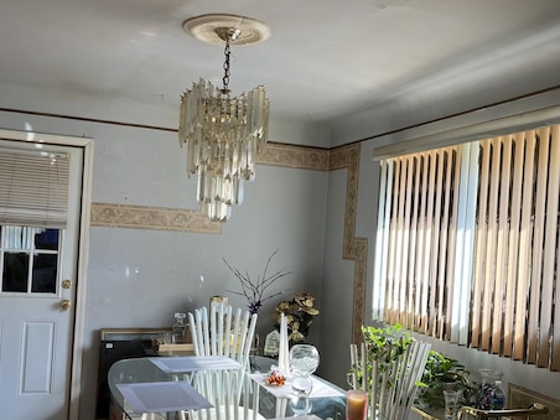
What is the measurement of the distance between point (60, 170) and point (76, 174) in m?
0.12

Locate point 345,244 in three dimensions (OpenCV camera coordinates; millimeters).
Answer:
(507, 273, 4913)

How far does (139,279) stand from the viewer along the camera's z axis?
15.7 ft

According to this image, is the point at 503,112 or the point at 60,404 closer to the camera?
the point at 503,112

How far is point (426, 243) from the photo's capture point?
383cm

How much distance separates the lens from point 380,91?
4065 millimetres

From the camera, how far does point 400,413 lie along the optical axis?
2.80 m

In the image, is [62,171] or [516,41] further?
[62,171]

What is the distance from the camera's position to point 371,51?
324cm

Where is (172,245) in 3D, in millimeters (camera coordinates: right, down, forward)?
(-837, 281, 4884)

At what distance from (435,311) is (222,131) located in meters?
1.74

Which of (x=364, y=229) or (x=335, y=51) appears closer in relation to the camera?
(x=335, y=51)

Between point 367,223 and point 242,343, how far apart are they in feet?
4.94

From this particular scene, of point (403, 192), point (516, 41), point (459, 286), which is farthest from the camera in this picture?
point (403, 192)

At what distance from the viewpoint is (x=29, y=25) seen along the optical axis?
3114 millimetres

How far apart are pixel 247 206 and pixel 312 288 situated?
0.89 meters

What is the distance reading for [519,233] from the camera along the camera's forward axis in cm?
310

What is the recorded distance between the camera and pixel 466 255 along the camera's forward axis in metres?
3.48

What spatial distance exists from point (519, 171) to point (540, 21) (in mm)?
749

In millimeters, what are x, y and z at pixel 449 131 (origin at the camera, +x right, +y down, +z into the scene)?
(956, -439, 3600)

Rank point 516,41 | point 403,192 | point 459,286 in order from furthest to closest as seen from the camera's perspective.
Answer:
1. point 403,192
2. point 459,286
3. point 516,41

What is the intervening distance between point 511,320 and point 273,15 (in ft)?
6.04

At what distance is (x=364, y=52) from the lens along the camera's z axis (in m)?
3.27
